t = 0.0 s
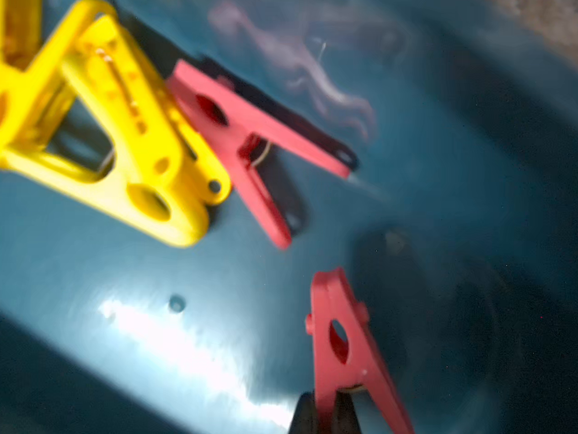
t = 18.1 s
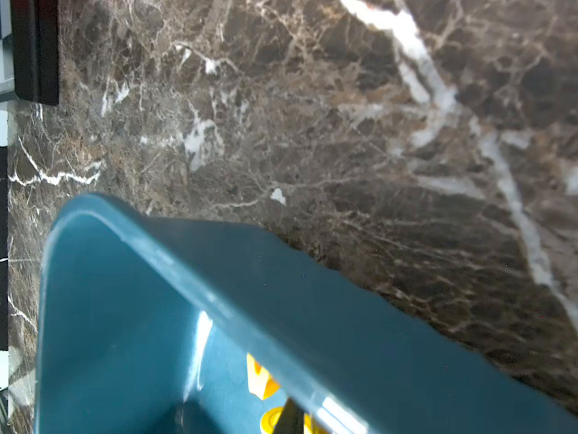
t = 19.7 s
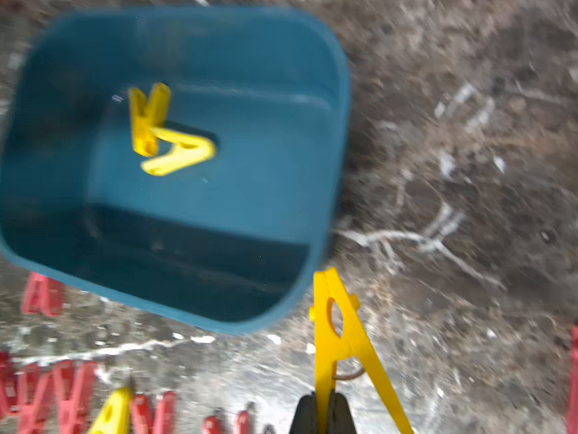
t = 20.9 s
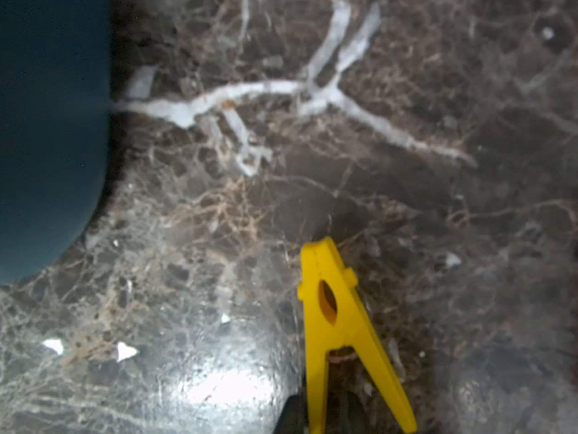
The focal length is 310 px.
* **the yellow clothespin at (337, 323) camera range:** 3.2 inches
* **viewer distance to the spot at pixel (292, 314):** 3.8 inches
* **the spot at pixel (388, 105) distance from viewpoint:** 3.5 inches
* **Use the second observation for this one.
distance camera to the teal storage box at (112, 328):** 5.4 inches
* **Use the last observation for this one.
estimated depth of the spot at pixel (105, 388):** 4.5 inches
